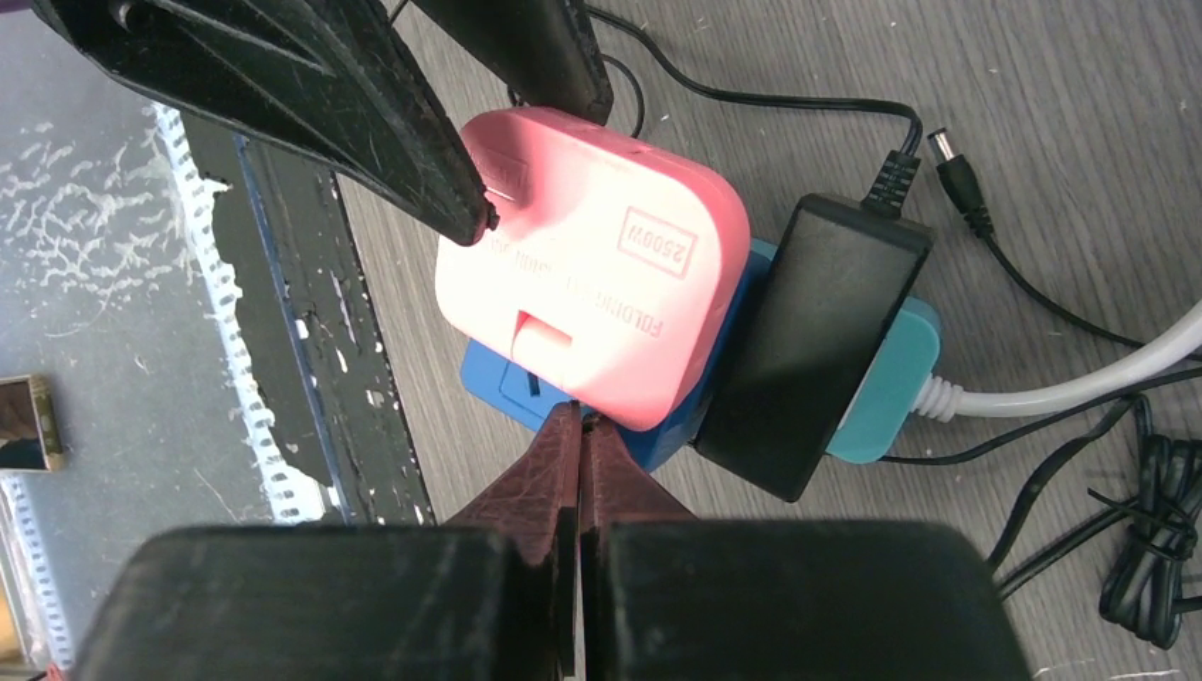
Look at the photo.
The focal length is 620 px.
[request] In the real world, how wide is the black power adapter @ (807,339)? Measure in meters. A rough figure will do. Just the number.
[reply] 0.03
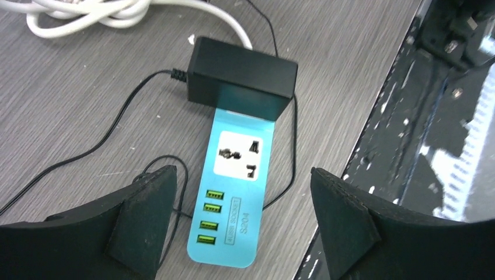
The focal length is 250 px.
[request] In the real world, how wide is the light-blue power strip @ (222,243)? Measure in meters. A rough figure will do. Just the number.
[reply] 0.05
